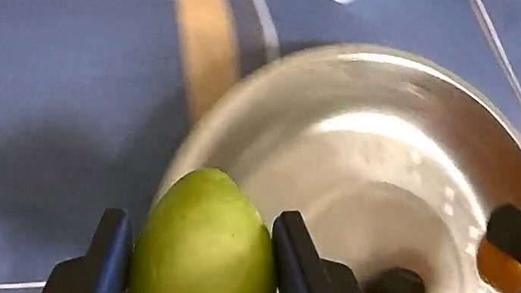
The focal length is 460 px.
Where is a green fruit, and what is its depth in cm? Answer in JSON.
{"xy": [202, 282], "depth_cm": 9.4}
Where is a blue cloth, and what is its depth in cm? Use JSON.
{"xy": [7, 36], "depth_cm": 20.7}
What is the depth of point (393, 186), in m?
0.221
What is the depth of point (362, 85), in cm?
21.9
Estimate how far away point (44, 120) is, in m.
0.194
